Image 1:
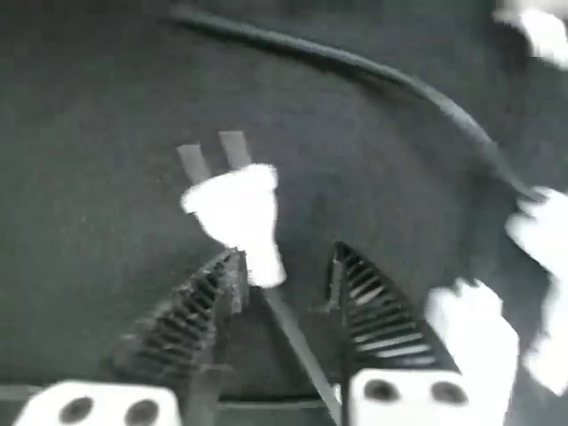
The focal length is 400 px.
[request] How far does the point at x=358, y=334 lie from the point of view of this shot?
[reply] Looks like 9.2 cm.
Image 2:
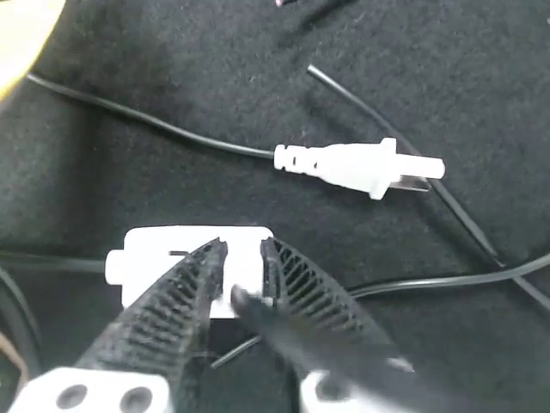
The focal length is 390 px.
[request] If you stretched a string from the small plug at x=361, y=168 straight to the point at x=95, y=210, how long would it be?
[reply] I get 9.6 cm.
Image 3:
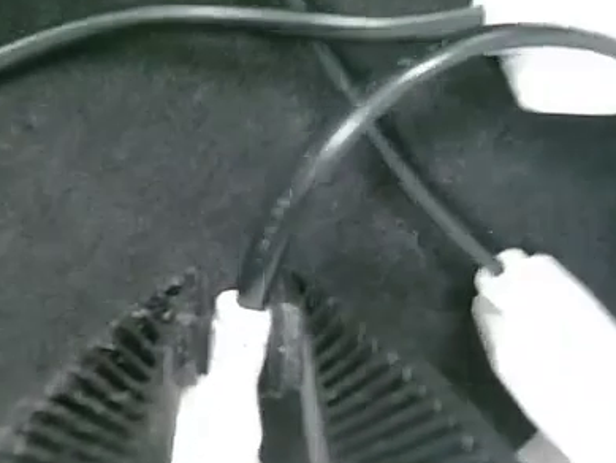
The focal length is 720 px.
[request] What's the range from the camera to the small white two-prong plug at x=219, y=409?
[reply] That's 12.7 cm.
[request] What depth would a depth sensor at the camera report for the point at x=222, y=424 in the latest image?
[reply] The depth is 12.8 cm.
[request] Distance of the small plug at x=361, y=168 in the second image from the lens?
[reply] Approximately 12.2 cm.
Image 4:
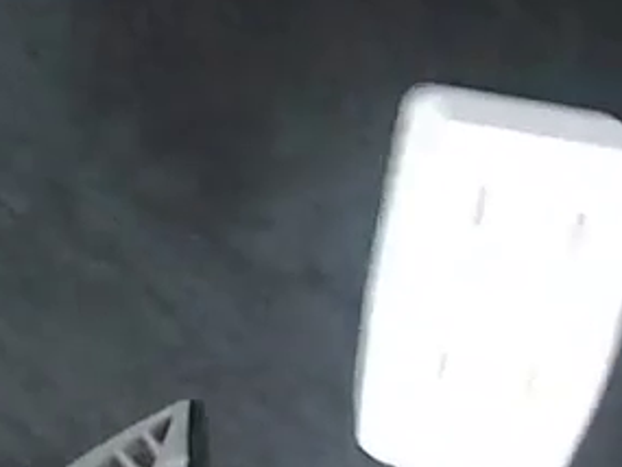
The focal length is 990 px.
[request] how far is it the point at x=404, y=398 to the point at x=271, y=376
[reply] About 2.9 cm.
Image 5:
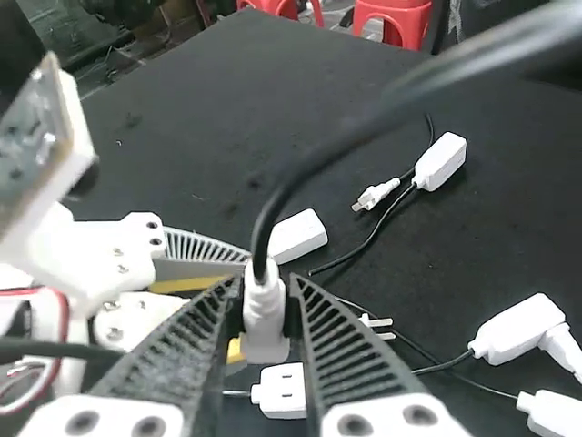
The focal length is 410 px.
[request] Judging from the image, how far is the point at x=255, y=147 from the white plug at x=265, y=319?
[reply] Around 33.0 cm.
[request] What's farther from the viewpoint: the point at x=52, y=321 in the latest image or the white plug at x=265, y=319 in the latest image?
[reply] It would be the point at x=52, y=321 in the latest image.
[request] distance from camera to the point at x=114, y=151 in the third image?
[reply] About 13.9 cm from the camera.
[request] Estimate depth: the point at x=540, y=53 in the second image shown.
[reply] Looks like 12.9 cm.
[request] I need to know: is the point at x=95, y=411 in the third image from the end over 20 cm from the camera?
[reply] No
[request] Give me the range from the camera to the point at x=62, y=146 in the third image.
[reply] Around 13.7 cm.
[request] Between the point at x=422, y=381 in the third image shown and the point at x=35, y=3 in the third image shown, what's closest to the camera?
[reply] The point at x=422, y=381 in the third image shown is the nearer one.
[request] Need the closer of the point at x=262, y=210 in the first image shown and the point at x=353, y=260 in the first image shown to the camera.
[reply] The point at x=353, y=260 in the first image shown is closest.
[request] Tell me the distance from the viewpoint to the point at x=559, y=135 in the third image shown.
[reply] It's roughly 14.6 cm from the lens.
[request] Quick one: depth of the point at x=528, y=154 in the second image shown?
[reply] About 13.4 cm.
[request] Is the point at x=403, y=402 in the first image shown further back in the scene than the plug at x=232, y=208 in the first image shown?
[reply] No
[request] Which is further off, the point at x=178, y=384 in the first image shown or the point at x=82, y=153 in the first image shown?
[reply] The point at x=82, y=153 in the first image shown is the farther one.
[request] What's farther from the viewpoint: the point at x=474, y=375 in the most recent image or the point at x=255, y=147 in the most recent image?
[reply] The point at x=255, y=147 in the most recent image is the more distant one.
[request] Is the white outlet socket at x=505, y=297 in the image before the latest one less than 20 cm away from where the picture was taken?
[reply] Yes
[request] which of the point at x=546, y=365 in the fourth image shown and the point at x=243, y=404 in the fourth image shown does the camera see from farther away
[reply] The point at x=243, y=404 in the fourth image shown, it's more distant.
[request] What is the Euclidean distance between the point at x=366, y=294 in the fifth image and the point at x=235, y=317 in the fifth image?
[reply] Roughly 20.4 cm.
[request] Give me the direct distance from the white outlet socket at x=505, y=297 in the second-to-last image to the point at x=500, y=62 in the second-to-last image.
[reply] I'd say 3.3 cm.
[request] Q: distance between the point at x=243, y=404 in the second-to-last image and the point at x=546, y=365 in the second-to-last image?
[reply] Close to 5.0 cm.
